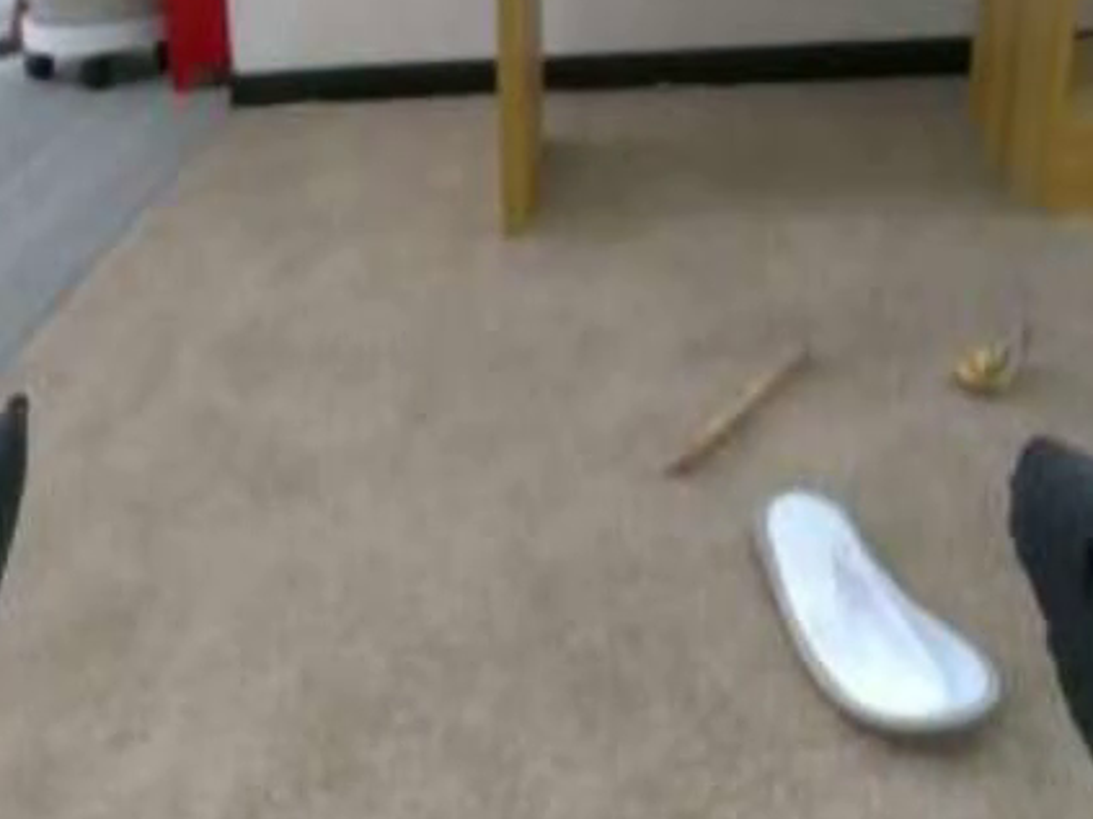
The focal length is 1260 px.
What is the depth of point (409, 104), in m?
2.17
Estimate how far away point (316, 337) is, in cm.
142.1
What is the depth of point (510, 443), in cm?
118.6
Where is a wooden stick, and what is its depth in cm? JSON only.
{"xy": [758, 393], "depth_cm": 119.6}
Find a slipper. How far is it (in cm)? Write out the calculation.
Position in the image: (887, 660)
Edges: (810, 674), (897, 589)
Size in the image = sqrt((897 - 810)^2 + (674 - 589)^2) = 122 px
Physical size: about 8.4 cm
Depth = focal length * physical size / size in the image = 1260 * 8.4 / 122 = 86.8 cm
